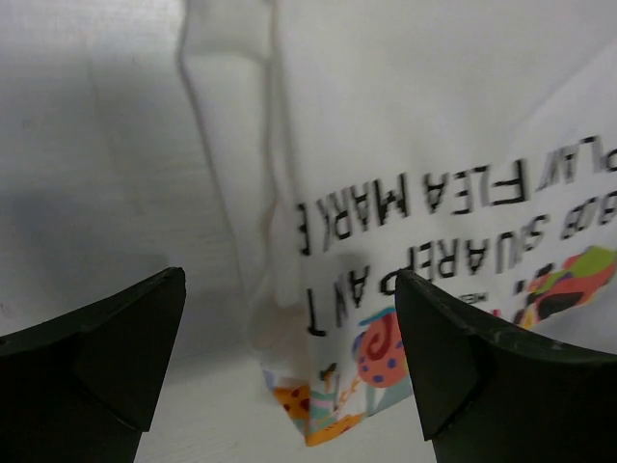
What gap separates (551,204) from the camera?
8.27 inches

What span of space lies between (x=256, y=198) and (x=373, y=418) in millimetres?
196

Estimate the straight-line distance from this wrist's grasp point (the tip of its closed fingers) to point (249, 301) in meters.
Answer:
0.054

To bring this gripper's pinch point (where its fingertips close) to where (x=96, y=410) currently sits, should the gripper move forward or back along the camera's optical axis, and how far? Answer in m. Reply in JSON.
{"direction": "back", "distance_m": 0.061}

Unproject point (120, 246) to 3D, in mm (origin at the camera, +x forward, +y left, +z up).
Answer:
(160, 76, -5)

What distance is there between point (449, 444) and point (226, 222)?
4.86 inches

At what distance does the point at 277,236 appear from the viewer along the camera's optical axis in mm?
183

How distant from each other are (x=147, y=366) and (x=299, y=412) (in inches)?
4.32

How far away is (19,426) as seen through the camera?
6.7 cm

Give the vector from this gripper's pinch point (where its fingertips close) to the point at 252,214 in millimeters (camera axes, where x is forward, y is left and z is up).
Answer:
(30, 18, 26)

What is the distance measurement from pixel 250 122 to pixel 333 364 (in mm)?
123

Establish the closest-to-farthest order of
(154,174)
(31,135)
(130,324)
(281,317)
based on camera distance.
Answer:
(130,324), (31,135), (154,174), (281,317)

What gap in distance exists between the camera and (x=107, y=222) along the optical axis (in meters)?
0.154

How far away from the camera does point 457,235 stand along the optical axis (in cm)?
19.8

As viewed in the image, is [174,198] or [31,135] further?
[174,198]

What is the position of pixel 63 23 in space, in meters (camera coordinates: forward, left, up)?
(0.126, 0.080, 0.071)

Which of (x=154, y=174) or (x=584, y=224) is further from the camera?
(x=584, y=224)

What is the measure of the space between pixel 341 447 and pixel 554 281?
18.5 cm

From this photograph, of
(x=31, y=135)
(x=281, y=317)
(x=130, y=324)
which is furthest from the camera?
(x=281, y=317)

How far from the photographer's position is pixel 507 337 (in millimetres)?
80

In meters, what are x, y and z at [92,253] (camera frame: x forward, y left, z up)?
(0.156, 0.087, -0.007)

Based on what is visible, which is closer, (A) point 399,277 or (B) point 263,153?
(A) point 399,277

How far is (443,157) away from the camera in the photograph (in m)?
0.182

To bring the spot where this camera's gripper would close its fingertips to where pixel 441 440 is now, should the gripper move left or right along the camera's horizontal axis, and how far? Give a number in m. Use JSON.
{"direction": "right", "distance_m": 0.043}

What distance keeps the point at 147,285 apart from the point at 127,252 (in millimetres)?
48

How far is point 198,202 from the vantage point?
0.546 feet

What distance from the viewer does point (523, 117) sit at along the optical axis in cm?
19.0
